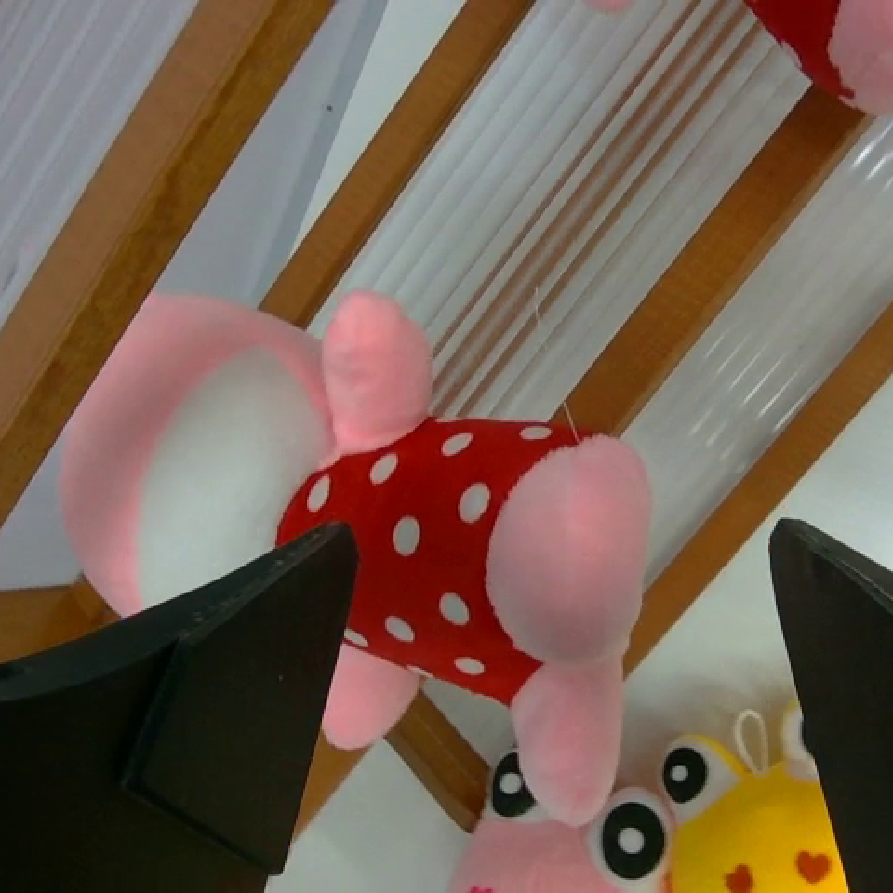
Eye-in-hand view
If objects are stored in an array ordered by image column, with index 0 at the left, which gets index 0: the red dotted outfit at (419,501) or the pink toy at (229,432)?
the pink toy
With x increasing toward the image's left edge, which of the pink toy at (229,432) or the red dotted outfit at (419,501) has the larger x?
the pink toy
